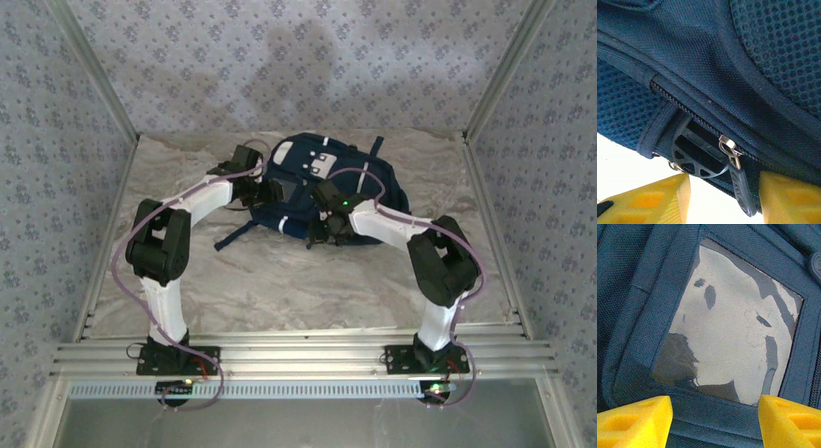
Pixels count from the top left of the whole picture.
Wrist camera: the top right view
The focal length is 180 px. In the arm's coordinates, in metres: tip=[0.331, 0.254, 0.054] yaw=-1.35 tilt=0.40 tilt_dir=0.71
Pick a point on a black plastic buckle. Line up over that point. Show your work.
Black plastic buckle: at (695, 158)
Going straight down, the gripper lands at: (724, 181)
Gap right in the picture ≈ -0.010 m
Gap up in the picture ≈ 0.017 m
Picture right, in the arm's axes = (cos(yaw), sin(yaw)) = (cos(-1.35), sin(-1.35)) = (0.219, -0.976)
Picture up, in the arm's axes = (-sin(yaw), cos(yaw)) = (0.976, 0.219)
Move = gap right × picture right + gap up × picture up = -0.010 × (0.219, -0.976) + 0.017 × (0.976, 0.219) = (0.014, 0.013) m
New position = tip + move = (0.331, 0.254) + (0.014, 0.013) = (0.345, 0.267) m
Distance to move = √(0.014² + 0.013²) = 0.019 m
Lined up to begin with (within 0.02 m)? 0.019 < 0.02, so yes
